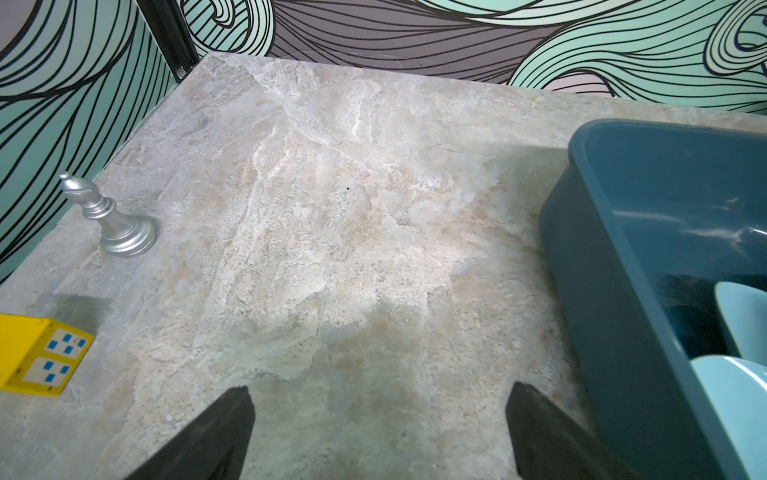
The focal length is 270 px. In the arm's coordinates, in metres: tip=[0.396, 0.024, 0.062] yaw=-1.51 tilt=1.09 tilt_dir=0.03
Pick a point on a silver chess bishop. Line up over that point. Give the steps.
Silver chess bishop: pixel (129, 235)
Going straight down, the gripper lands at: (374, 412)
Error right in the image ≈ -0.161 m
Error up in the image ≈ 0.091 m
Image right, in the arm's axes = (cos(yaw), sin(yaw)) = (cos(-1.51), sin(-1.51)) = (0.061, -0.998)
Image up, in the arm's axes = (-sin(yaw), cos(yaw)) = (0.998, 0.061)
Move = error right * image right + error up * image up = -0.161 * (0.061, -0.998) + 0.091 * (0.998, 0.061) = (0.081, 0.166) m
New position = tip + move = (0.396, 0.024) + (0.081, 0.166) = (0.477, 0.190) m
Distance to move = sqrt(0.081^2 + 0.166^2) = 0.185 m
Already lined up (within 0.02 m)? 0.185 >= 0.02, so no
